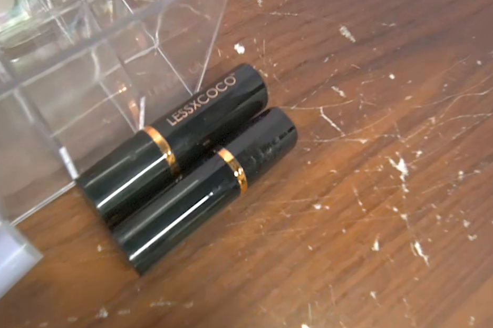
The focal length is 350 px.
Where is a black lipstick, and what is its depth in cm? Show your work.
Location: (151, 232)
Opposite edges: (125, 253), (290, 121)
Span in pixels = √((290 − 125)² + (253 − 121)²) = 211 px
Real span ≈ 8.0 cm
Distance = focal length × real span / span in pixels = 350 × 8.0 / 211 = 13.3 cm
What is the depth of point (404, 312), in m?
0.156
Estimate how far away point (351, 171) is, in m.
0.166
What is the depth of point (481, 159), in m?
0.184
